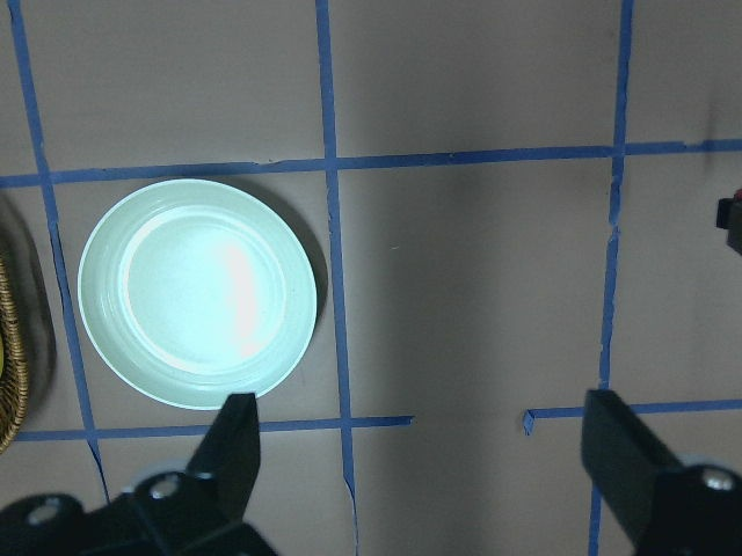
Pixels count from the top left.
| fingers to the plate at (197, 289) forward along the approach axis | 31 cm |
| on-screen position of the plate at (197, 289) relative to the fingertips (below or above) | above |
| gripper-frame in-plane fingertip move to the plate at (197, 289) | left 18 cm, down 4 cm |
